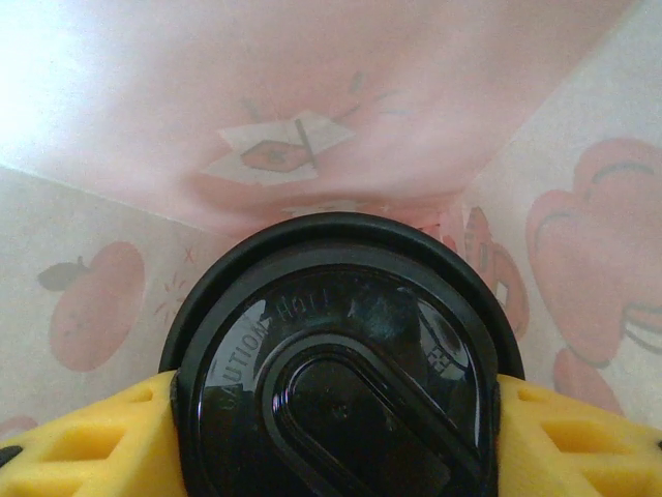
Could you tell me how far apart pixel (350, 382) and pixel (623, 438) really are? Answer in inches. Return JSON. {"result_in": 1.9}
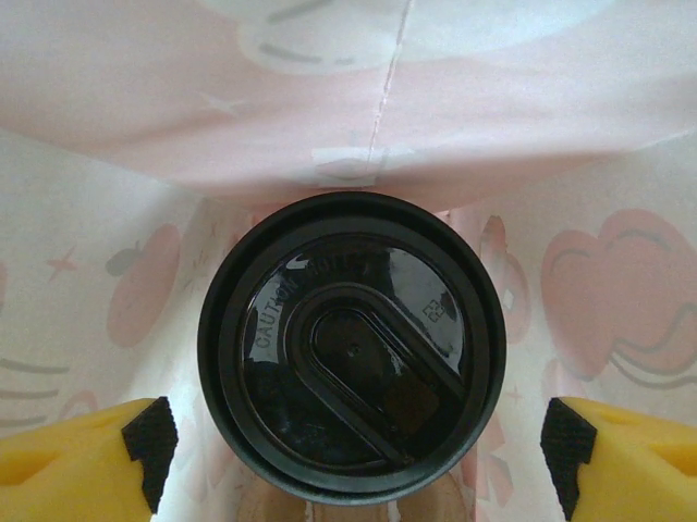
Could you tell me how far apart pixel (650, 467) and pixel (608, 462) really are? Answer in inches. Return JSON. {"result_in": 0.4}
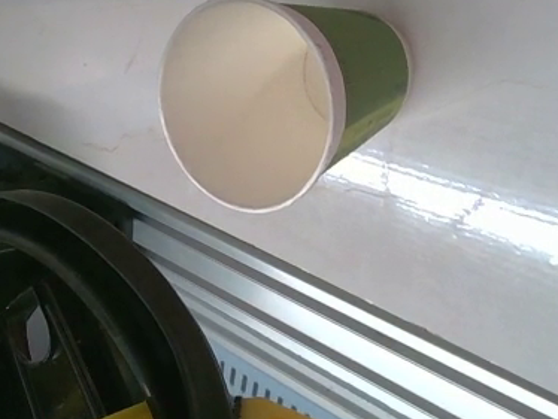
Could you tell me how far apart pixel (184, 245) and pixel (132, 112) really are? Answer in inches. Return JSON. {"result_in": 4.2}
